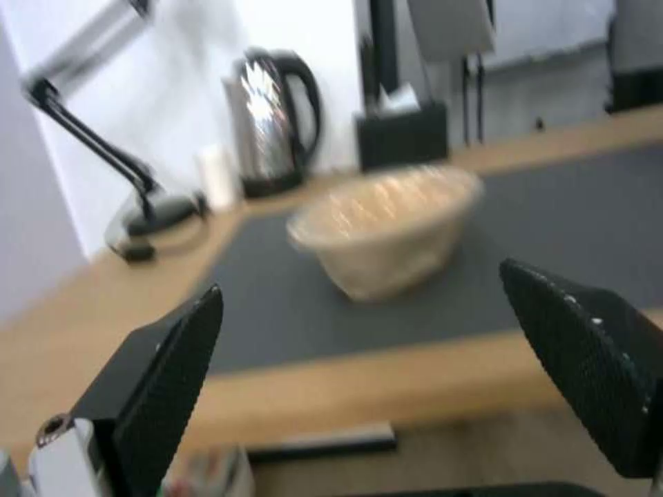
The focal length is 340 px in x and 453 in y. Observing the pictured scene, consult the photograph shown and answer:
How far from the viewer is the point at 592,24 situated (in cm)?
227.7

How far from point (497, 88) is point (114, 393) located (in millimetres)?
3134

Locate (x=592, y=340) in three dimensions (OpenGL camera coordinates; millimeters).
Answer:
(59, -15, -75)

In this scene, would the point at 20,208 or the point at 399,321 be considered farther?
the point at 20,208

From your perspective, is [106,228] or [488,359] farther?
[106,228]

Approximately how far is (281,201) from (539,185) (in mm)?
466

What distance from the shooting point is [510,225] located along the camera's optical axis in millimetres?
421

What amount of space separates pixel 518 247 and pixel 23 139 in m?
1.115

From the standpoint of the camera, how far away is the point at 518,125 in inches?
108.65

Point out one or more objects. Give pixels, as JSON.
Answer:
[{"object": "beige dish", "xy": [383, 227]}]

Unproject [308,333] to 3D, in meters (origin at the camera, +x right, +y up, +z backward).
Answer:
(-0.022, -0.058, -0.317)

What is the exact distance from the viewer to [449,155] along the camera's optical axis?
0.768 metres

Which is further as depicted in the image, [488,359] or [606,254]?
[606,254]

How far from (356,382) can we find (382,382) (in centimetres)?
2.0

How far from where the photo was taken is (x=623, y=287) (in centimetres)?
28.4

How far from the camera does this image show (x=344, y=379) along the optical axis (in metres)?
0.258

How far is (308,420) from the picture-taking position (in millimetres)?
241

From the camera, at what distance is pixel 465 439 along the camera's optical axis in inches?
43.76
